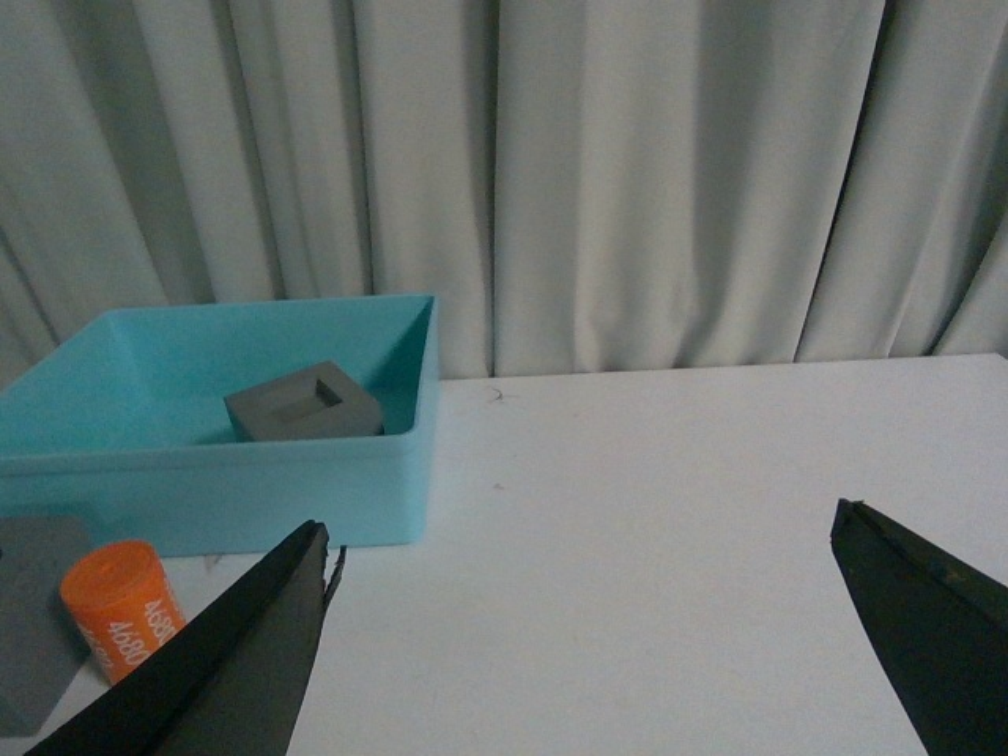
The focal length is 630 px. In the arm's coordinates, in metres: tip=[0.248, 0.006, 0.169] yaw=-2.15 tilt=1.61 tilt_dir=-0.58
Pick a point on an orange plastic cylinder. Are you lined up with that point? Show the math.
Orange plastic cylinder: pixel (117, 594)
Spot straight below the gripper: below the picture
Error right in the picture ≈ -0.216 m
Error up in the picture ≈ 0.156 m
Picture right, in the arm's axes = (cos(yaw), sin(yaw)) = (cos(-2.15), sin(-2.15)) = (-0.547, -0.837)
Picture up, in the arm's axes = (-sin(yaw), cos(yaw)) = (0.837, -0.547)
Move = error right × picture right + error up × picture up = -0.216 × (-0.547, -0.837) + 0.156 × (0.837, -0.547) = (0.249, 0.095) m
New position = tip + move = (0.248, 0.006) + (0.249, 0.095) = (0.497, 0.101) m
Length of the move = √(0.249² + 0.095²) = 0.267 m
Lined up (within 0.02 m)? 0.267 ≥ 0.02, so no
